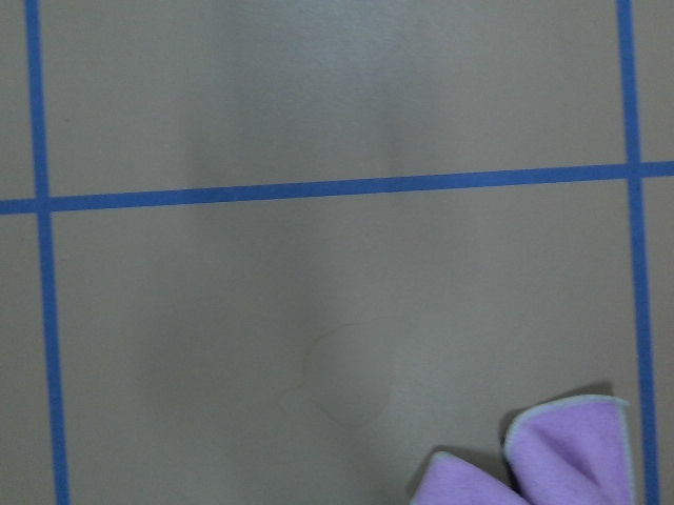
[INFO] the spot at (610, 326) depth estimate (centimeters): 32.5
[INFO] depth to the spot at (423, 279) (centimeters): 32.8
[INFO] straight-line distance the spot at (101, 453) to the spot at (1, 347) (centimeters): 10.1
[INFO] the spot at (1, 347) camera distance (centimeters): 33.5
[INFO] line length the spot at (322, 178) to the spot at (423, 279) (centimeters): 9.6
[INFO] the spot at (480, 410) depth value (centimeters): 32.9
[INFO] the spot at (466, 418) / the spot at (610, 326) distance (centimeters): 11.4
